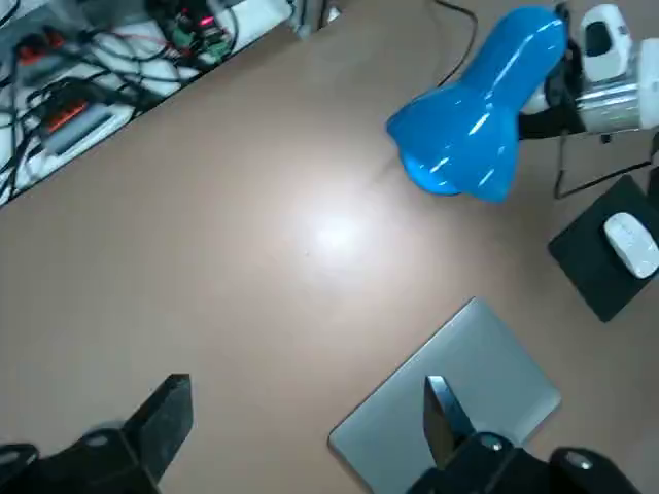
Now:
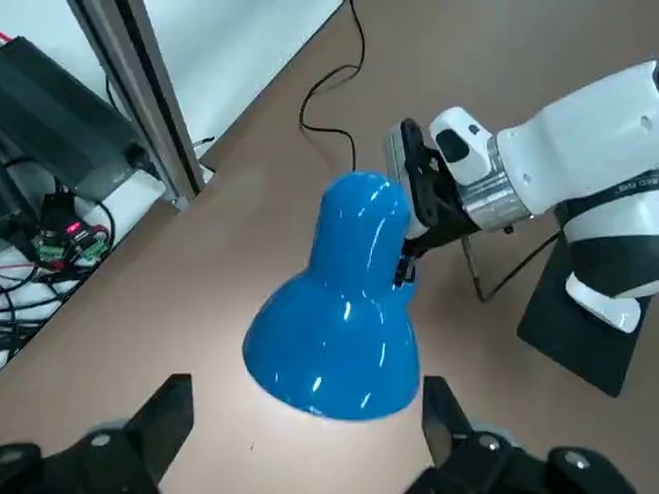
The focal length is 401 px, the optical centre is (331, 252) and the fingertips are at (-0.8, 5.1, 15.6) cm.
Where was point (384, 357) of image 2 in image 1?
[499, 156]
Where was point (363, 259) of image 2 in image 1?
[514, 74]
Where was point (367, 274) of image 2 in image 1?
[510, 87]
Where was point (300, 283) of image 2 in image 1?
[453, 86]
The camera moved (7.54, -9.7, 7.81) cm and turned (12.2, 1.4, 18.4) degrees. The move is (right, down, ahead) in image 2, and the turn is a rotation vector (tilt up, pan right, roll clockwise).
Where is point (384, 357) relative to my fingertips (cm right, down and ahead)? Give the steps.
Match in image 1: (499, 156)
Lens distortion: small
Corrected for the turn = (499, 156) rotated by (-12.2, -1.4, -18.4) degrees = (458, 198)
Shift in y = 198 - 357 = -159 px
Pixels from centre = 198 - 252 = -54 px
Depth = (focal length * move down - pixels from centre * move ahead) / shift = (401 * (-9.7) - (-54) * 7.81) / (-159) = (-3889.7 - (-421.74)) / (-159) = -3467.96 / (-159) = 21.8 cm
Right of the camera = (x - centre x) * depth / focal length = (384 - 331) * 21.8 / 401 = 2.9 cm
Down from the camera = (y - centre y) * depth / focal length = (357 - 252) * 21.8 / 401 = 5.7 cm
From the fingertips = (right, down, depth) - fingertips = (2.9, 5.7, 21.8) - (-0.8, 5.1, 15.6) = (3.7, 0.6, 6.2) cm
Between the fingers? no
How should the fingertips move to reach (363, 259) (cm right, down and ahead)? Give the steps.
Match in image 1: (514, 74)
Lens distortion: small
Corrected for the turn = (514, 74) rotated by (-12.2, -1.4, -18.4) degrees = (442, 127)
Shift in y = 127 - 259 = -132 px
Pixels from centre = 127 - 252 = -125 px
Depth = (focal length * move down - pixels from centre * move ahead) / shift = (401 * (-9.7) - (-125) * 7.81) / (-132) = (-3889.7 - (-976.25)) / (-132) = -2913.45 / (-132) = 22.1 cm
Right of the camera = (x - centre x) * depth / focal length = (363 - 331) * 22.1 / 401 = 1.8 cm
Down from the camera = (y - centre y) * depth / focal length = (259 - 252) * 22.1 / 401 = 0.4 cm
From the fingertips = (right, down, depth) - fingertips = (1.8, 0.4, 22.1) - (-0.8, 5.1, 15.6) = (2.6, -4.7, 6.5) cm
Between the fingers? no
